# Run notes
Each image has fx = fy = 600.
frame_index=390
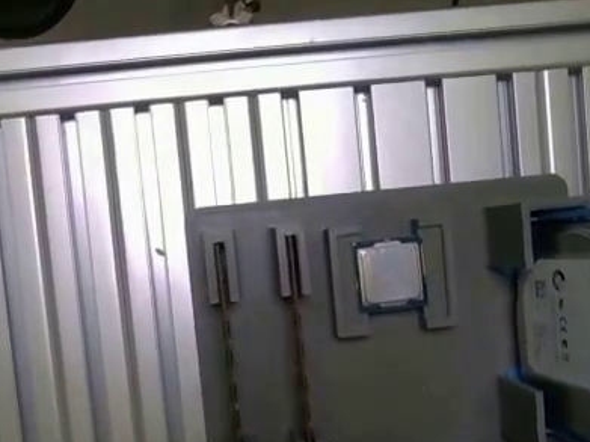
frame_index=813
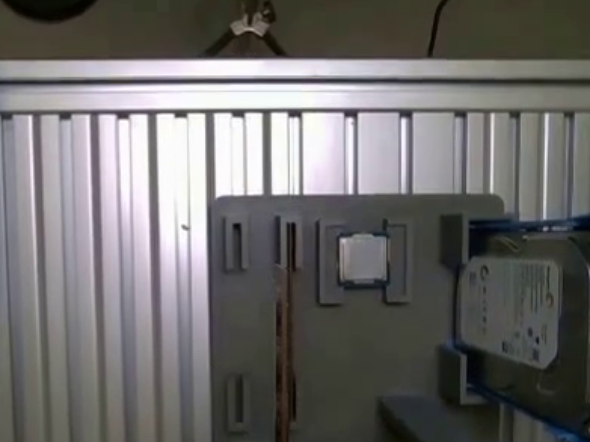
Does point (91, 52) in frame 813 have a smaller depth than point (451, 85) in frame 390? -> No
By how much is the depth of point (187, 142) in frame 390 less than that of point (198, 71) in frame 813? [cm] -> 9.3 cm
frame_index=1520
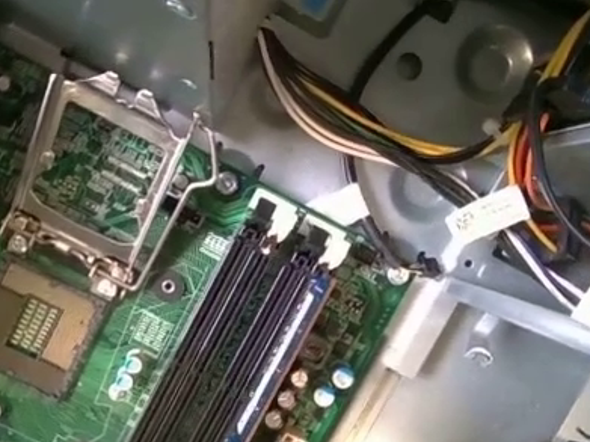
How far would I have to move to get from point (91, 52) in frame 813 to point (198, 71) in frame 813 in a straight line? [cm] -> 88.5 cm
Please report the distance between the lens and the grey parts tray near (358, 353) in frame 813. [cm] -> 42.0 cm
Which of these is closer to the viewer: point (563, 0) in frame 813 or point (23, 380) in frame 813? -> Point (23, 380) in frame 813
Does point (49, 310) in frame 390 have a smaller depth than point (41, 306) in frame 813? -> Yes
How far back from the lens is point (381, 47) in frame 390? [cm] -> 34.1 cm
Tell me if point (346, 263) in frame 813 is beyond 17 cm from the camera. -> Yes
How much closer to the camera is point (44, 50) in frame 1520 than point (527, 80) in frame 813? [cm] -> 23.8 cm
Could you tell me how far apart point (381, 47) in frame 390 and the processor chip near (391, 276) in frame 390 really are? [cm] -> 12.6 cm
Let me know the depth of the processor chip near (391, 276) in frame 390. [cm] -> 31.4 cm
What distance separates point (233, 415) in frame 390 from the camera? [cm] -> 30.9 cm
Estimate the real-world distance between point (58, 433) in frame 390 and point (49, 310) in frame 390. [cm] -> 6.8 cm
